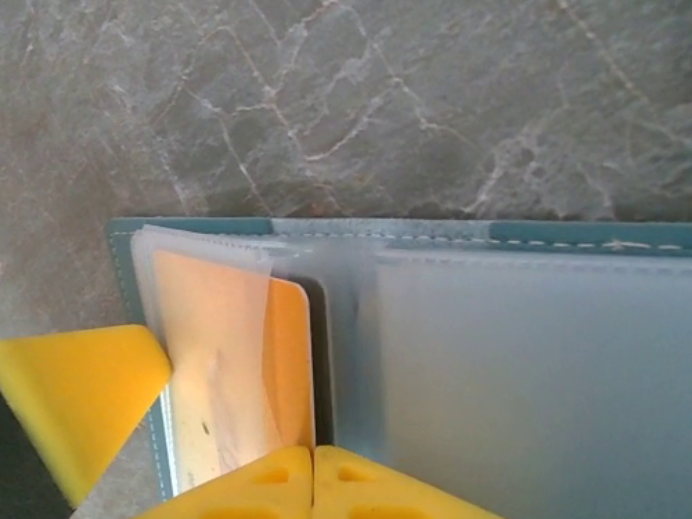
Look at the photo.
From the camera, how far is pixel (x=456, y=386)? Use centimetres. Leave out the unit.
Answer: 8.1
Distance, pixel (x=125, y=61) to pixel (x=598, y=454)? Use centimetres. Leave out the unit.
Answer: 11.7
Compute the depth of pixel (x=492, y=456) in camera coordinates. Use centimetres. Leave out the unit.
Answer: 8.1
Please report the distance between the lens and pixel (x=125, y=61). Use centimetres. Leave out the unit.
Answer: 11.8
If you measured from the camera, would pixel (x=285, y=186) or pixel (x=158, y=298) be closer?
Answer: pixel (x=285, y=186)
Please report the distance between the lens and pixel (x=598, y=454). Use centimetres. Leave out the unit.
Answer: 7.3
